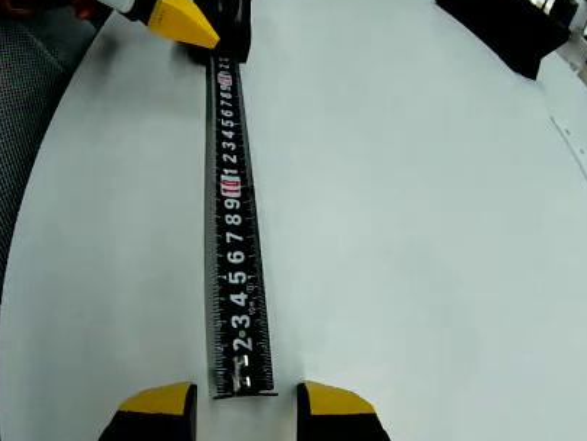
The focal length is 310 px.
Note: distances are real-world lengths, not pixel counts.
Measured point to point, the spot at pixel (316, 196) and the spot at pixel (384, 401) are 113 millimetres apart.
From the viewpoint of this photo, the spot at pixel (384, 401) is 126 millimetres away.
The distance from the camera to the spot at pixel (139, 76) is 204 millimetres.
